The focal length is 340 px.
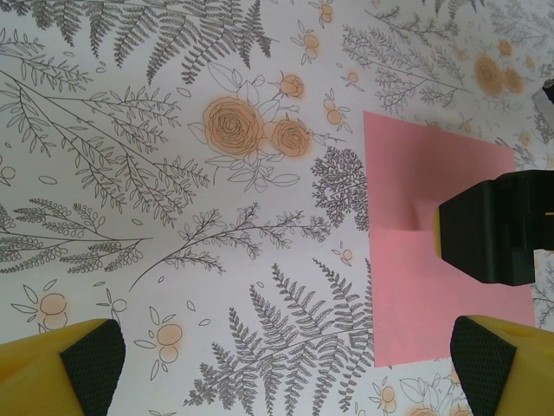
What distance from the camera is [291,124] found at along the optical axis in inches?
9.30

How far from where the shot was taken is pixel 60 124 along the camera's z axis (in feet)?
0.578

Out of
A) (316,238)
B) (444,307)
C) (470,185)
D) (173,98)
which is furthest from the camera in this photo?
(470,185)

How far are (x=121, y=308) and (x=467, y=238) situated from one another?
203 millimetres

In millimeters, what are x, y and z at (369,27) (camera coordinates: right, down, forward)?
(76, -155, 286)

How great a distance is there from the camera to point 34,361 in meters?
0.068

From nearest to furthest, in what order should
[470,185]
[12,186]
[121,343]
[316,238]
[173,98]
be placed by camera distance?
1. [121,343]
2. [12,186]
3. [173,98]
4. [316,238]
5. [470,185]

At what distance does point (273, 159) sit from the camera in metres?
0.226

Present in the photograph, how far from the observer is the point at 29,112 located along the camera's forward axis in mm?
171

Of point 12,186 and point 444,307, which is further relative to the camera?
point 444,307

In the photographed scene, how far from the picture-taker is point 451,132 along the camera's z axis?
30.7 cm

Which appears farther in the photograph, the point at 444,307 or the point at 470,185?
the point at 470,185

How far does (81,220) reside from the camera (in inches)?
6.81

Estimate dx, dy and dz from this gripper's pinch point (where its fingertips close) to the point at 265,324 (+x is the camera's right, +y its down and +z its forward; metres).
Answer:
(-0.011, 0.036, 0.110)

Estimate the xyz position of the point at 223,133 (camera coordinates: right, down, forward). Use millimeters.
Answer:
(-36, -48, 214)

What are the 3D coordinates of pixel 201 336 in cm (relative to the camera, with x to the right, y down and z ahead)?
(-4.4, 7.1, 18.8)

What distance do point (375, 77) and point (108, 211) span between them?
8.89 inches

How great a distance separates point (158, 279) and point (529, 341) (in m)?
0.164

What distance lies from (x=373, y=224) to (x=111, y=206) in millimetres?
176

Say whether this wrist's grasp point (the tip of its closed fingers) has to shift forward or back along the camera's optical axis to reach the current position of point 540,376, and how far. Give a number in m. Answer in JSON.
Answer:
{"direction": "back", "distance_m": 0.031}

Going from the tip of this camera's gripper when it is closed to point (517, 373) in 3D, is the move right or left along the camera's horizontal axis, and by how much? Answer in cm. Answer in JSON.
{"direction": "right", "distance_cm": 4.7}

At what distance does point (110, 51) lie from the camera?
19.3 cm

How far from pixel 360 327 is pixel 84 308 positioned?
169 millimetres

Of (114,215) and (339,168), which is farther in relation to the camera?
(339,168)

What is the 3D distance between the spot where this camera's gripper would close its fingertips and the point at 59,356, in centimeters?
5.4

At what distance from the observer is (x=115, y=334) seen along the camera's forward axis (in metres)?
0.091

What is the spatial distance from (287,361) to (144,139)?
0.517 feet
